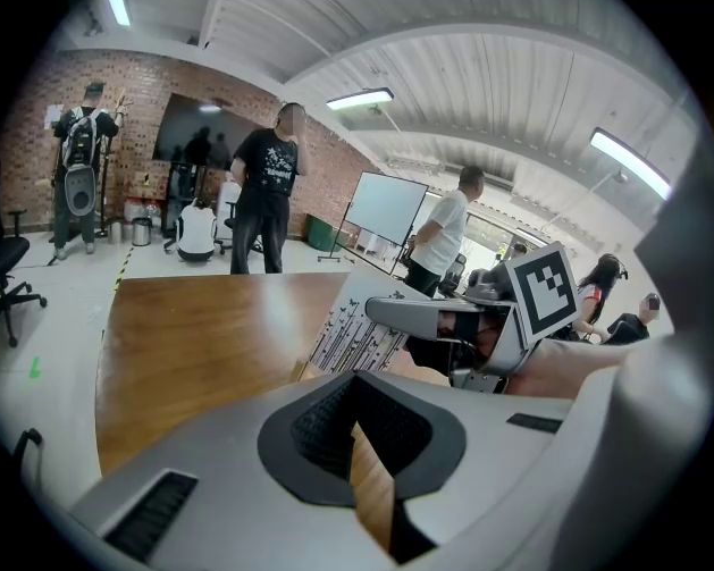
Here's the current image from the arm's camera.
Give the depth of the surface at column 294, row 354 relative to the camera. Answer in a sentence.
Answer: The distance between the camera and the surface at column 294, row 354 comes out to 0.27m.
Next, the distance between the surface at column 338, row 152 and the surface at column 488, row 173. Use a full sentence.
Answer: distance from the surface at column 338, row 152 to the surface at column 488, row 173 is roughly 3.10m
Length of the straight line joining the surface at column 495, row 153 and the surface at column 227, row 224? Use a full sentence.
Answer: Taking depth into account, the surface at column 495, row 153 and the surface at column 227, row 224 are 3.99m apart.
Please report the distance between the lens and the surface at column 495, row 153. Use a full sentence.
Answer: The distance from the camera to the surface at column 495, row 153 is 1.88m.
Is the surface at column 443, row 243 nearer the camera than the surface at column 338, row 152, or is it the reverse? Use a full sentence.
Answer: The surface at column 443, row 243 and the surface at column 338, row 152 differ in depth, and the closer of them is the surface at column 443, row 243.
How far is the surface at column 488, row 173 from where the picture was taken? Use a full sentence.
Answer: From where the picture was taken, the surface at column 488, row 173 is about 2.52m away.
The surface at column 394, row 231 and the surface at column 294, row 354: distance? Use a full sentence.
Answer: From the surface at column 394, row 231 to the surface at column 294, row 354 it is 2.23m.
